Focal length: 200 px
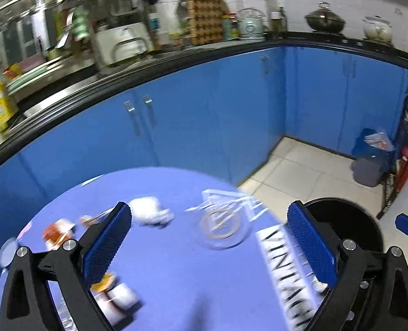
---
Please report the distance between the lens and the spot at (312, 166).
approximately 117.0 centimeters
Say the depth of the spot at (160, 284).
approximately 21.7 centimeters
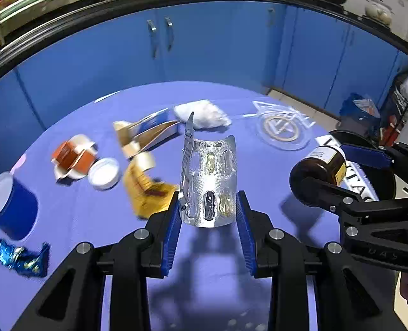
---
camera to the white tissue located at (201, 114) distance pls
approximately 25.6 centimeters
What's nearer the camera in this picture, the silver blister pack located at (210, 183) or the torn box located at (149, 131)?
the silver blister pack
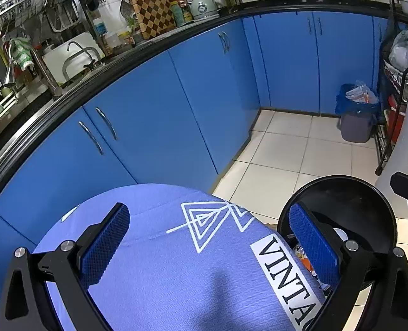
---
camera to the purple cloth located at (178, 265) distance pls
approximately 22.3 centimeters
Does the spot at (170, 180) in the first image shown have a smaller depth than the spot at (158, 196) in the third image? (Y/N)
N
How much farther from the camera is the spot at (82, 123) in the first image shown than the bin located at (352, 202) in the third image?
12.3 centimeters
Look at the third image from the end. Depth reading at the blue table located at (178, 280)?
approximately 22.0 centimeters
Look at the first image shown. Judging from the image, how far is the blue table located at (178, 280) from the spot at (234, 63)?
approximately 81.2 centimeters
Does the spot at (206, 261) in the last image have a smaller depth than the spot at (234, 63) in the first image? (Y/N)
Y
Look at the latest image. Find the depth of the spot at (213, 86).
approximately 85.1 centimeters
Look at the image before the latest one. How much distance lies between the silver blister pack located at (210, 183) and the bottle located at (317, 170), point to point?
approximately 8.4 centimeters
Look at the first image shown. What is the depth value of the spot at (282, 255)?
approximately 22.3 centimeters
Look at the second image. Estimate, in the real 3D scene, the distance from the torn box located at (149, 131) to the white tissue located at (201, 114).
approximately 7.3 centimeters
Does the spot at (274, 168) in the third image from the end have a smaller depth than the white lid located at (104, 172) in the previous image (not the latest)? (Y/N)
N
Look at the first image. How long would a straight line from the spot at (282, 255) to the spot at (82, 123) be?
approximately 51.7 centimeters
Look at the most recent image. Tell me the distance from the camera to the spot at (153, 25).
approximately 90.3 centimeters
